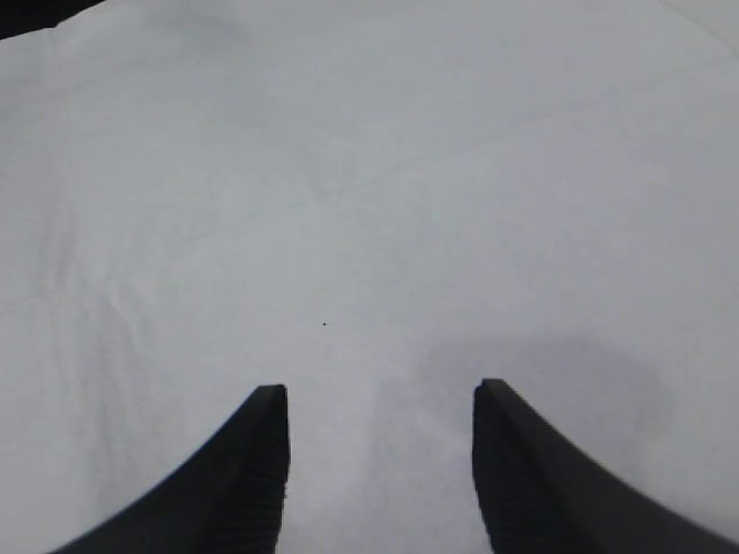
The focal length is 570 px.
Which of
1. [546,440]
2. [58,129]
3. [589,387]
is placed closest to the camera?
[546,440]

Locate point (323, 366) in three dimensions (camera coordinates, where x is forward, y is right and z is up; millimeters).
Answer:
(225, -20, -46)

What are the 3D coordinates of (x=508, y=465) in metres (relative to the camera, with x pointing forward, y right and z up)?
(0.096, 0.023, -0.036)

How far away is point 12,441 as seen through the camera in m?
0.226

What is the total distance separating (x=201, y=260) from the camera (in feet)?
0.886

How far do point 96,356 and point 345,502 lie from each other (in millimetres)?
129

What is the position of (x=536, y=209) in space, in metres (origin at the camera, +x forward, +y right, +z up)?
(0.258, 0.074, 0.019)

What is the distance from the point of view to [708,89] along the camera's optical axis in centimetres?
29.6

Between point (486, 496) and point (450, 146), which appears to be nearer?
point (486, 496)

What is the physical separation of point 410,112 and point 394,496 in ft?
0.647

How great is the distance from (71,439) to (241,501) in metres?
0.178

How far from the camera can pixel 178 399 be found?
22.8 cm

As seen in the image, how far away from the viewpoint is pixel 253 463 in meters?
0.089

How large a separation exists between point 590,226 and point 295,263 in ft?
0.435

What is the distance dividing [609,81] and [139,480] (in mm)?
292

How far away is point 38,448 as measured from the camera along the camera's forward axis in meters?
0.223

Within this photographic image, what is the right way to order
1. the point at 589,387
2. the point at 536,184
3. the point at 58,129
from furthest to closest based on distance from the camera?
the point at 58,129 > the point at 536,184 > the point at 589,387

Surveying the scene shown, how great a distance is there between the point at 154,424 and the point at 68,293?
0.293 ft

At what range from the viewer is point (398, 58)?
33.9 cm

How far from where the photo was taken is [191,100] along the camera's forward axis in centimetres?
34.8

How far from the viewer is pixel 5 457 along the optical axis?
0.728ft

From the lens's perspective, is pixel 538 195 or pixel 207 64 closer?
pixel 538 195

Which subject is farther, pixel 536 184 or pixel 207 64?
pixel 207 64
